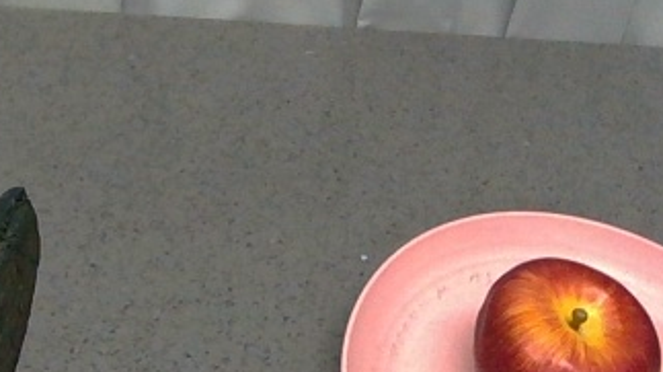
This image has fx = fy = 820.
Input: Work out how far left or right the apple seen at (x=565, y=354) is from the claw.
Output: About 10.1 centimetres right.
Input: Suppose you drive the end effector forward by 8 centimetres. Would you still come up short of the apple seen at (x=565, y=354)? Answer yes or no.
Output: Yes.
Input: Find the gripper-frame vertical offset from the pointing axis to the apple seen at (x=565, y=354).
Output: Move 20.4 centimetres down.
